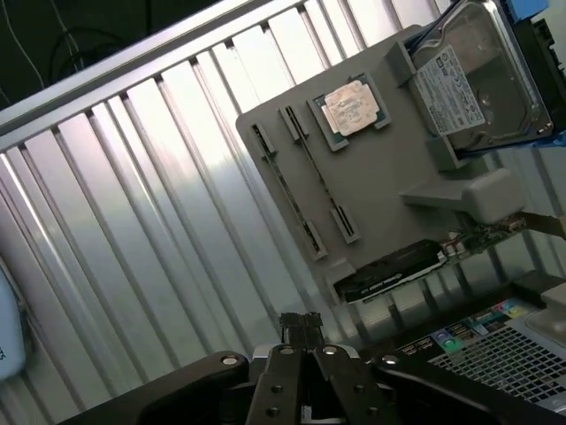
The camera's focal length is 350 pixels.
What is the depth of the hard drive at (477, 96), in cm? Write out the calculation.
Real size ≈ 10.1 cm
Edge pixels: (442, 17), (499, 146)
Apparent size = sqrt((499 - 442)^2 + (146 - 17)^2) = 141 px
Distance = focal length * real size / apparent size = 350 * 10.1 / 141 = 25.1 cm
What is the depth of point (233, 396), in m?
0.10
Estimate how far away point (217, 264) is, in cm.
36.5
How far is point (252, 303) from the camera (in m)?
0.37
